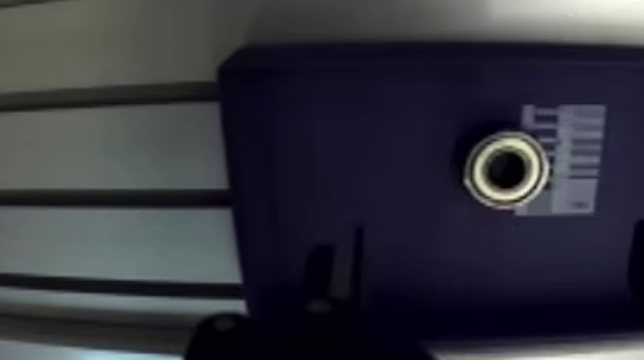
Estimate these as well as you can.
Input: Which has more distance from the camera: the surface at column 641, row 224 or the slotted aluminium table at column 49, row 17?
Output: The slotted aluminium table at column 49, row 17 is farther.
